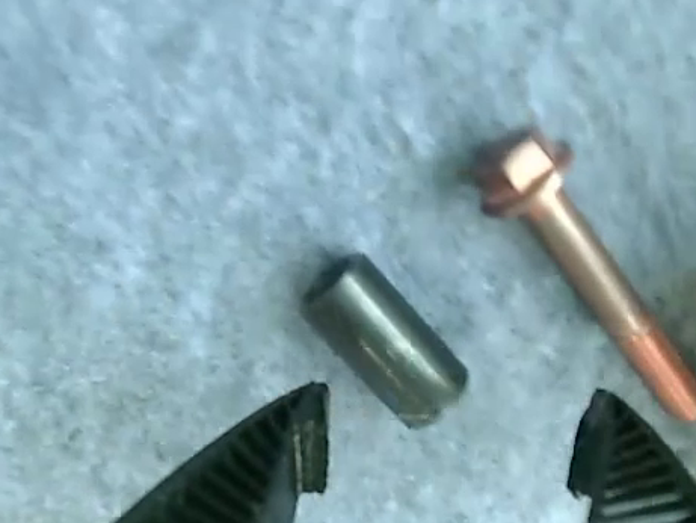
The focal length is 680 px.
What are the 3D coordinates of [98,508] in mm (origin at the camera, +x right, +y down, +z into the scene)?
(-56, 56, 156)

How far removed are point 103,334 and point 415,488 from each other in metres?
0.078

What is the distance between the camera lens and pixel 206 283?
14.5cm

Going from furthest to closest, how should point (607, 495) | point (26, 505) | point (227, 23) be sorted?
point (26, 505) > point (227, 23) > point (607, 495)

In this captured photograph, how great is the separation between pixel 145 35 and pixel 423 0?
5.4 centimetres

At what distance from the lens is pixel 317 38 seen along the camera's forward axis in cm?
13.4

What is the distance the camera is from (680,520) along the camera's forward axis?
9.0cm

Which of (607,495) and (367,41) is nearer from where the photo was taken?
(607,495)

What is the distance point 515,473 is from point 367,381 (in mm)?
46

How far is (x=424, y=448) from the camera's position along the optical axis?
154 millimetres

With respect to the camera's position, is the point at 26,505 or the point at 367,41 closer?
the point at 367,41

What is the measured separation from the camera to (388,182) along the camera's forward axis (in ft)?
0.461

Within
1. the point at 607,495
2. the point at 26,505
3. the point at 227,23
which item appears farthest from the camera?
the point at 26,505

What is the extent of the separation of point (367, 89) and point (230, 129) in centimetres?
2.9

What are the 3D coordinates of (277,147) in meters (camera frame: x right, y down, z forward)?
(-0.014, -0.023, 0.139)

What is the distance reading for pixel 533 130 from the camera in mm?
133

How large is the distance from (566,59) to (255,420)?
0.301 ft

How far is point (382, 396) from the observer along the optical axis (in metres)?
0.141

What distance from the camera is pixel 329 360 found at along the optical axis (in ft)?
0.490

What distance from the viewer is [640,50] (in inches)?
5.31

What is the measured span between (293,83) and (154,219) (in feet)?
0.130

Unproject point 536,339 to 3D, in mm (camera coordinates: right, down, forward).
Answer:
(42, 17, 149)
